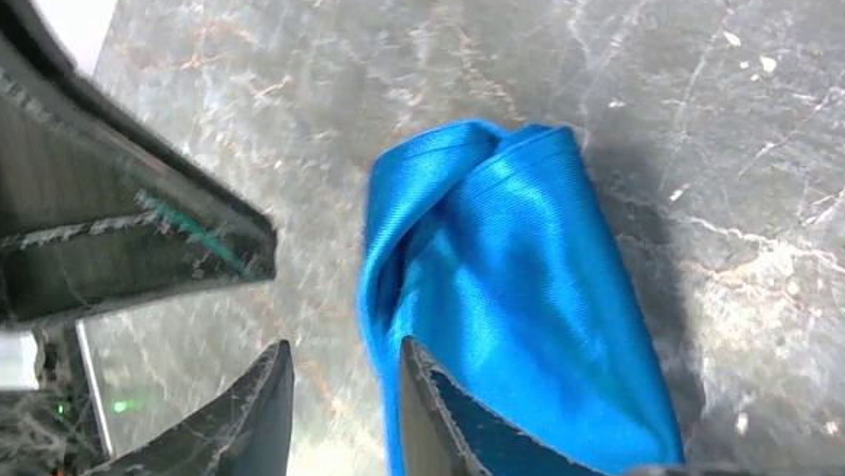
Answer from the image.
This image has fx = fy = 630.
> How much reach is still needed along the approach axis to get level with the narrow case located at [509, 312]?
1.0 centimeters.
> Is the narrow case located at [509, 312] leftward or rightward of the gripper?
Right.
